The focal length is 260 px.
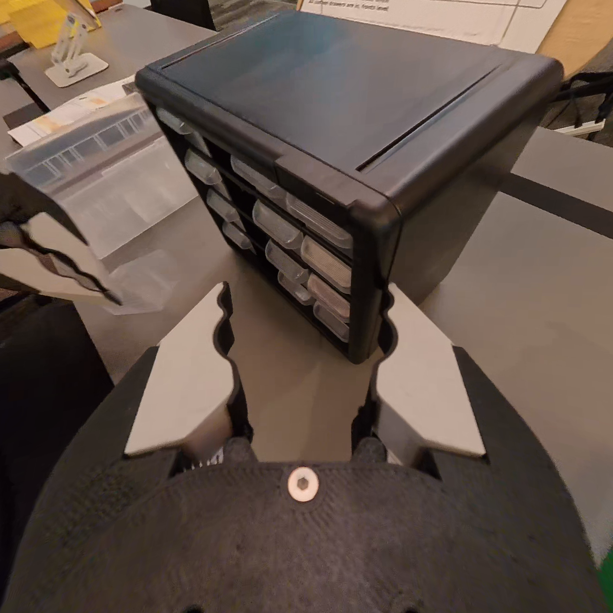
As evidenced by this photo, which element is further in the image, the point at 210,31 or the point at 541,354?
the point at 210,31

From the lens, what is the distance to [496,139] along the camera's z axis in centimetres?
12.8

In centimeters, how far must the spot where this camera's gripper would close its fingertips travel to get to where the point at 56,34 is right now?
168.8

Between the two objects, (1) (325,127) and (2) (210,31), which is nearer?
(1) (325,127)

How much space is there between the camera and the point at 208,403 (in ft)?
0.225

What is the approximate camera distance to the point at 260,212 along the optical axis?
19.9cm

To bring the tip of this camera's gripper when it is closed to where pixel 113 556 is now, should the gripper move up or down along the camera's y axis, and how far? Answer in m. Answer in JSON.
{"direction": "down", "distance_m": 0.054}

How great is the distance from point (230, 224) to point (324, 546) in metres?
0.319

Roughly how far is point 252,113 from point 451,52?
0.415 feet

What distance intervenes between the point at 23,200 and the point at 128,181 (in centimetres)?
18.4

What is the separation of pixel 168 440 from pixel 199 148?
0.233 meters

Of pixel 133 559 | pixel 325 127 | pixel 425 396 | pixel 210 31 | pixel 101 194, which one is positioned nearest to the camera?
pixel 133 559

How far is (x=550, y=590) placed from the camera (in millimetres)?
41

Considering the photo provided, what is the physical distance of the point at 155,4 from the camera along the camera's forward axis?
1.244 meters

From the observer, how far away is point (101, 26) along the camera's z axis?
41.87 inches

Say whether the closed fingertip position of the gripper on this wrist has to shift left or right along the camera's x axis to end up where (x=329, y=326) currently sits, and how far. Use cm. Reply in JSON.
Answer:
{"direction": "right", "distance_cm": 2.2}

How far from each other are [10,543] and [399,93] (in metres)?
0.488

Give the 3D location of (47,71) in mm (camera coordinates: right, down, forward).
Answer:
(-882, -798, 875)

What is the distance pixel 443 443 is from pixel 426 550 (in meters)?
0.024

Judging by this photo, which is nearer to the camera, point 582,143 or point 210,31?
point 582,143

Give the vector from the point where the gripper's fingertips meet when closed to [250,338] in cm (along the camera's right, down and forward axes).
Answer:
(-7.1, 5.5, 17.0)

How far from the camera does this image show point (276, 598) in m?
0.037

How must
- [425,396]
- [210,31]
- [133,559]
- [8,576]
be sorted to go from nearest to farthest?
[133,559], [425,396], [8,576], [210,31]

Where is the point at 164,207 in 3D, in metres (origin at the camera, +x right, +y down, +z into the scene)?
(-0.244, -0.171, 0.442)

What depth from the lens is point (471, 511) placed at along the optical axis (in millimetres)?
46

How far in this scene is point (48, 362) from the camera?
1.125 ft

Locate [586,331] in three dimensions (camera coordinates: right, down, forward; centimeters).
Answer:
(30.0, 2.7, 27.5)
